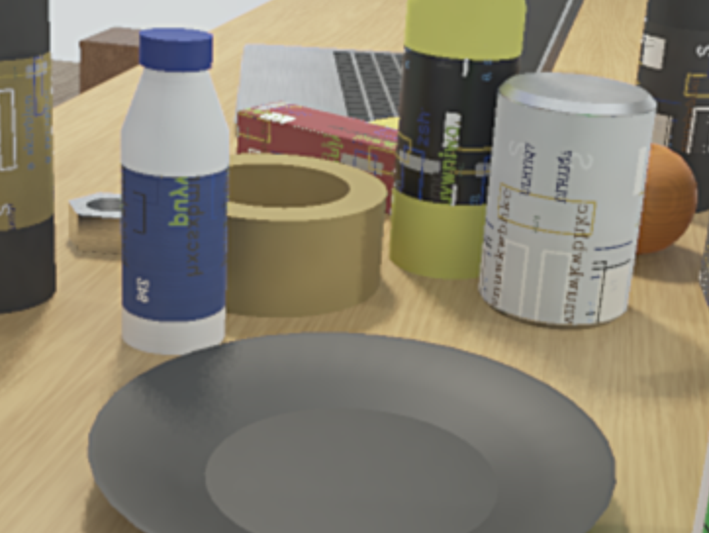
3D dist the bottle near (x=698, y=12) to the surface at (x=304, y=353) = 36.9cm.
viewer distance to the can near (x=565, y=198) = 56.4cm.
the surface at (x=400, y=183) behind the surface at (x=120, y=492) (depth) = 24.8cm.
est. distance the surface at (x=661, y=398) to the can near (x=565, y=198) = 10.1cm.
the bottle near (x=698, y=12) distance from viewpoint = 73.6cm.
